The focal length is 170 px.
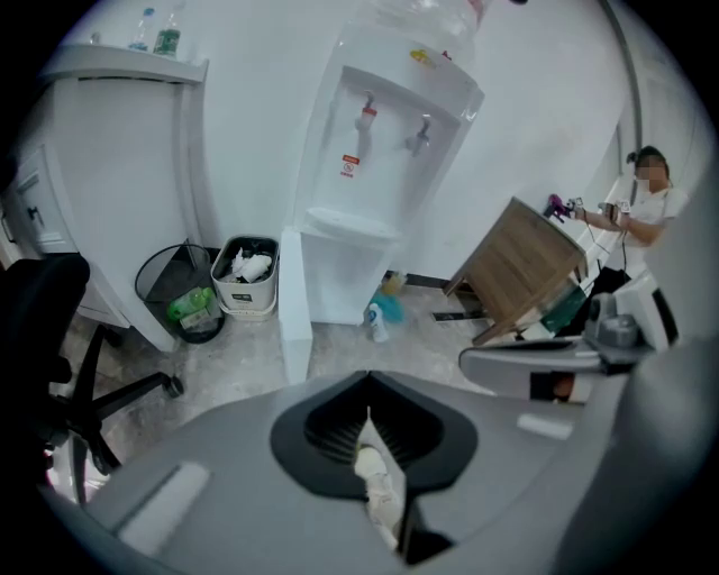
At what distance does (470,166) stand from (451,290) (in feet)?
2.443

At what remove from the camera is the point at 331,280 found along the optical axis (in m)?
0.520

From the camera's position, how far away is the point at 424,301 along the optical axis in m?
0.959

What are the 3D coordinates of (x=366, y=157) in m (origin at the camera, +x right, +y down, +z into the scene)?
(0.011, -0.262, 0.292)

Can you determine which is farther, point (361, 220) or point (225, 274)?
point (225, 274)

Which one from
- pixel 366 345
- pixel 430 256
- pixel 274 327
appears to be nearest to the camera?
pixel 274 327

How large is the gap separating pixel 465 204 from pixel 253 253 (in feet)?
3.040

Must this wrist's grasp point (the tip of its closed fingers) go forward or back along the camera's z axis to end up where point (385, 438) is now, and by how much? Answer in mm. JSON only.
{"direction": "back", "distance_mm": 25}

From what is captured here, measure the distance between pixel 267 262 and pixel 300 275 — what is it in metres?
0.336

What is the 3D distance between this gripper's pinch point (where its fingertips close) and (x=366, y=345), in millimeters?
581

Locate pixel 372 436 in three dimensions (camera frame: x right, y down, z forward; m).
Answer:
(0.036, 0.479, 0.442)

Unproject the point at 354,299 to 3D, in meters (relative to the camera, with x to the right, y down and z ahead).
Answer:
(-0.024, 0.042, 0.609)

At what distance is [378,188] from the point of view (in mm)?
342

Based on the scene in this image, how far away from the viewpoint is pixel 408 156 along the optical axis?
0.295 metres

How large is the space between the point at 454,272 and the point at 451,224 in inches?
15.14

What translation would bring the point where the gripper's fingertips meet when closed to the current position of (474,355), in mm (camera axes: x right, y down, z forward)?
(82, 1, 5)

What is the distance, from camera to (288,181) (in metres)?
0.468

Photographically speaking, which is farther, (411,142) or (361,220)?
(361,220)

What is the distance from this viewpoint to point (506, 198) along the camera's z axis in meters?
0.640

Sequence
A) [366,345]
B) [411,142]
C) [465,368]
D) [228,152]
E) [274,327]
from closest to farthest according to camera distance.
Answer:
[465,368] < [411,142] < [228,152] < [274,327] < [366,345]

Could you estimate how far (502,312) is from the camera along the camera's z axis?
0.735 m

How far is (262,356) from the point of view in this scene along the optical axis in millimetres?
497

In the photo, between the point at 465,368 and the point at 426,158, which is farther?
the point at 426,158

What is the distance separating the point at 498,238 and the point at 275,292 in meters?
1.091

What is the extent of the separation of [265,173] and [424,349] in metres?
0.931

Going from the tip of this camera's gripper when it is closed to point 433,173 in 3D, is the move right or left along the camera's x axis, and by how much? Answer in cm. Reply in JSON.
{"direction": "right", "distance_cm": 14.5}

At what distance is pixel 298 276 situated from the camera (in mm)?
274
